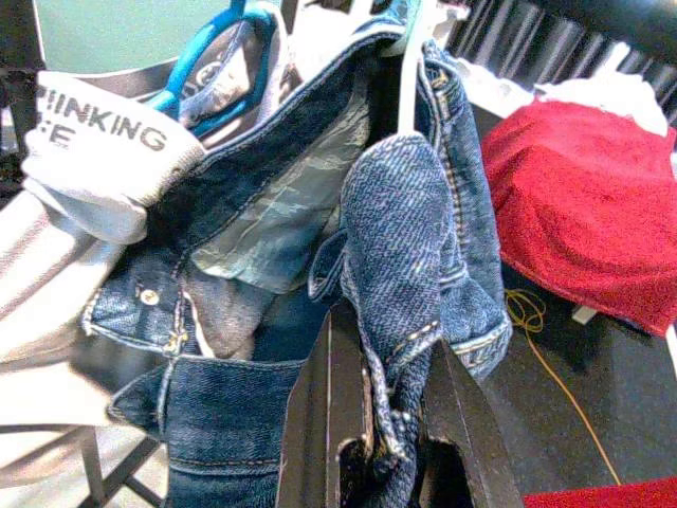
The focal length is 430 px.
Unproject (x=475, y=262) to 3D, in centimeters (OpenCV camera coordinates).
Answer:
(4.1, 0.4, 12.8)

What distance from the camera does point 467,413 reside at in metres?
0.072

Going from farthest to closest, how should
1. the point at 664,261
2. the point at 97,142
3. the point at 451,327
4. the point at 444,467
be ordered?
the point at 664,261 > the point at 97,142 > the point at 451,327 > the point at 444,467

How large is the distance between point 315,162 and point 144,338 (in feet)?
0.278

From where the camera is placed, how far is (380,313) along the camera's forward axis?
0.078 meters

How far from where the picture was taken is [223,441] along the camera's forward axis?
122 millimetres

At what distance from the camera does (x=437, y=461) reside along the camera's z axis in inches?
2.70

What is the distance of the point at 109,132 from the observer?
0.147 metres

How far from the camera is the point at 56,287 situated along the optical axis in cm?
14.6

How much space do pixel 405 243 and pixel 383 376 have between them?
2.4 centimetres

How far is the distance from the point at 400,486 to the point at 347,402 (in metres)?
0.015

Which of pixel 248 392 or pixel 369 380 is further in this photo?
pixel 248 392

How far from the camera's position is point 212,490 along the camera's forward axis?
0.391 ft

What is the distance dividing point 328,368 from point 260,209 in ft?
0.304

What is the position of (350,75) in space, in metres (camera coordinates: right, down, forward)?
(0.003, -0.048, 0.119)

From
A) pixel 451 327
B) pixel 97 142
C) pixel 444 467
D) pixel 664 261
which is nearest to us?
pixel 444 467

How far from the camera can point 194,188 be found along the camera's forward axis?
153 mm

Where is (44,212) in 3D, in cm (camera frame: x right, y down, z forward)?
(-9.4, -1.2, 13.7)

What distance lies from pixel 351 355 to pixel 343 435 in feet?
0.051

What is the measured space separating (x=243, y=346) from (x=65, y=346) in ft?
0.208

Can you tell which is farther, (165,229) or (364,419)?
(165,229)

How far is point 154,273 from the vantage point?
0.151 metres

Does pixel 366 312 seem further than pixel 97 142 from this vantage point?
No
